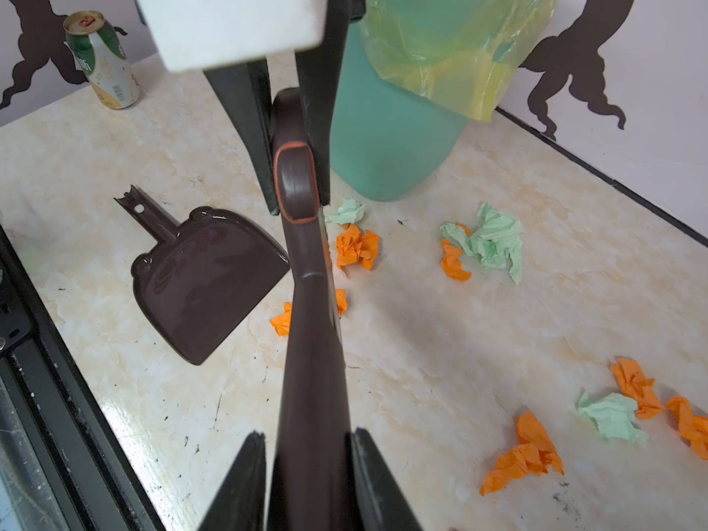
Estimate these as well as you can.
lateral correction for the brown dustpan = left
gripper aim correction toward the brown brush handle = right: 0.3 centimetres and up: 1.4 centimetres
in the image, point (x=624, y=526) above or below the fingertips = below
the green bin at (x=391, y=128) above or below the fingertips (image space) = above
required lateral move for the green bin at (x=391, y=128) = right
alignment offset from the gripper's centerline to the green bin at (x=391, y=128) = right: 9.8 centimetres and up: 4.0 centimetres
